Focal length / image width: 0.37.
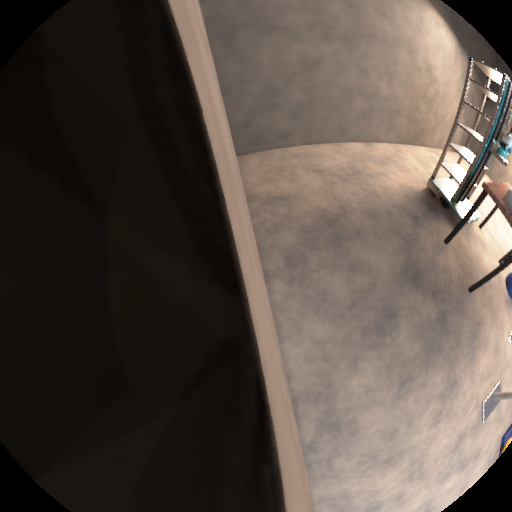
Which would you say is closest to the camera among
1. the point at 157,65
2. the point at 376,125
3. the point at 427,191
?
the point at 157,65

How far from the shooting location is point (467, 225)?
115.4cm

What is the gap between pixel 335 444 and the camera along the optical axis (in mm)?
616

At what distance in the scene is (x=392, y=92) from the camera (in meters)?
1.33

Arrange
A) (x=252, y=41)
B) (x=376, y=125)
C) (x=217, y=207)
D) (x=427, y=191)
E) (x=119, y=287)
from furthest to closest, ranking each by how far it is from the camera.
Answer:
(x=376, y=125) > (x=427, y=191) > (x=252, y=41) > (x=217, y=207) > (x=119, y=287)

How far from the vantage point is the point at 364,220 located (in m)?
1.35

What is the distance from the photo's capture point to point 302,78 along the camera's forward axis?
1318 millimetres

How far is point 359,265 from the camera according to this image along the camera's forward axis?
1168 mm

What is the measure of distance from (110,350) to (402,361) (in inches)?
52.98

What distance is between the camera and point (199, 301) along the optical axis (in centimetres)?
21.7

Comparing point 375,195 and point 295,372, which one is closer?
point 295,372

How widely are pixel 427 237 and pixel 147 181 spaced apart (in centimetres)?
190.7

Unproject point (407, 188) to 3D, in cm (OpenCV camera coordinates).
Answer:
(163.0, -72.6, 150.2)

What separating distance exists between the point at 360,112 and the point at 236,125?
157.3 cm

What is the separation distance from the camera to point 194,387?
13.6cm

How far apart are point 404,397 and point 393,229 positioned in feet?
4.11

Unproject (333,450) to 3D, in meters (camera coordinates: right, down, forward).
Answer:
(0.432, 1.085, 0.595)

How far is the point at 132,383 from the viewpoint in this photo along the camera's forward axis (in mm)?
72

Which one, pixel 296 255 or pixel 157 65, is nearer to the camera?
pixel 157 65

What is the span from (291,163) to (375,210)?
1002mm

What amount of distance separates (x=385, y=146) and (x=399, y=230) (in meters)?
1.69

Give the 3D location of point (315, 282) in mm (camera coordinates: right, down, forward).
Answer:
(377, 168, 1157)

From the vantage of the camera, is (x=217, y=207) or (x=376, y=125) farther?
(x=376, y=125)
